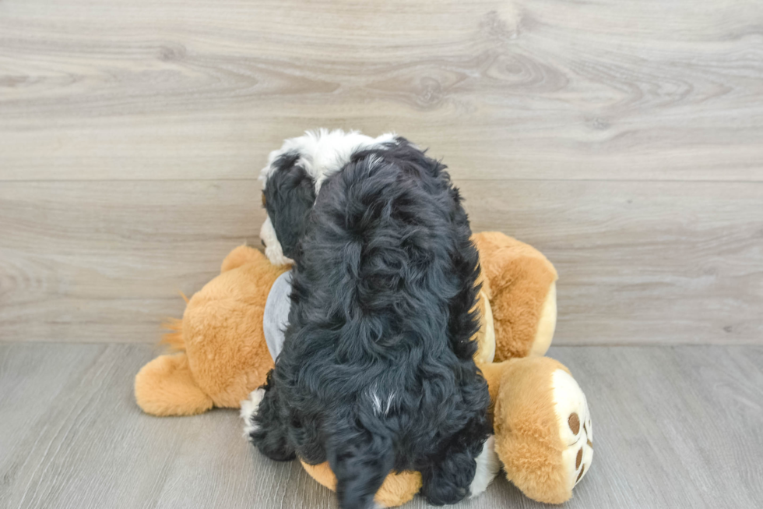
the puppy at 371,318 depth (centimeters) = 48
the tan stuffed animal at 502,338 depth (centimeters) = 64
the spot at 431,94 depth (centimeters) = 67
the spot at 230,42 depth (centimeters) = 66
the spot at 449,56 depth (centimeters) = 65
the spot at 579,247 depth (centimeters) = 71
